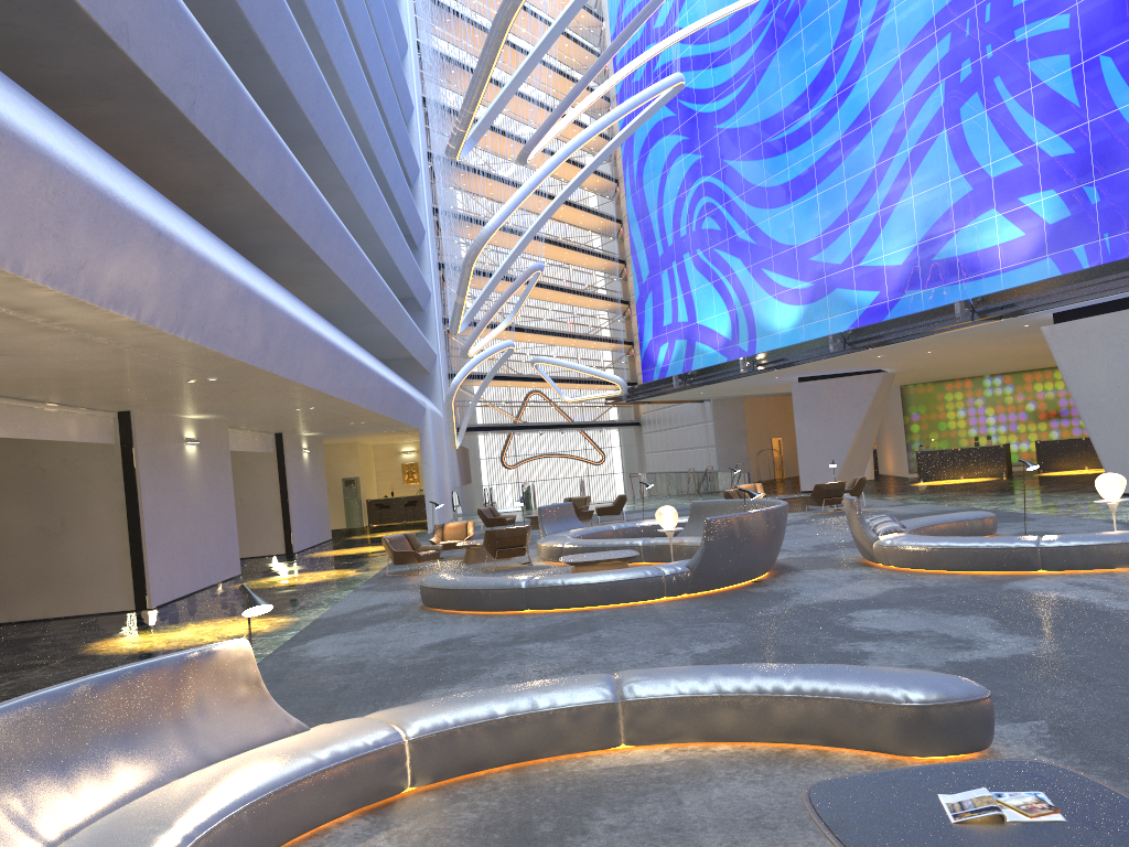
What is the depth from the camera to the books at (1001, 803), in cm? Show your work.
Edge pixels: (942, 806), (1053, 803)
True span across the line of sight ≈ 42.0 cm
Span in pixels = √((1053 - 942)² + (806 - 803)²) = 111 px
Focal length ≈ 980 px
Distance = focal length × true span / span in pixels = 980 × 42.0 / 111 = 370.8 cm
